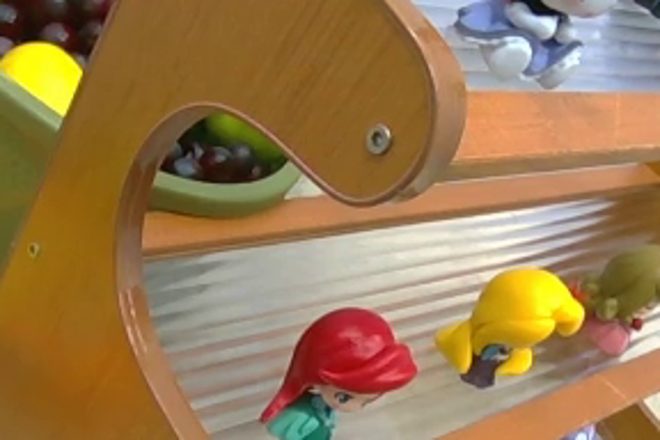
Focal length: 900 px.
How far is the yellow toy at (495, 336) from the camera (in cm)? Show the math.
True span ≈ 5.3 cm
Edge pixels: (457, 368), (562, 282)
Span in the image = sqrt((562 - 457)^2 + (368 - 282)^2) = 136 px
Depth = focal length * true span / span in the image = 900 * 5.3 / 136 = 35.1 cm
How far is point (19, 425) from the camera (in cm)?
34.3
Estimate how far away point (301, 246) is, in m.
0.411
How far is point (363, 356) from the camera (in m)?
0.283
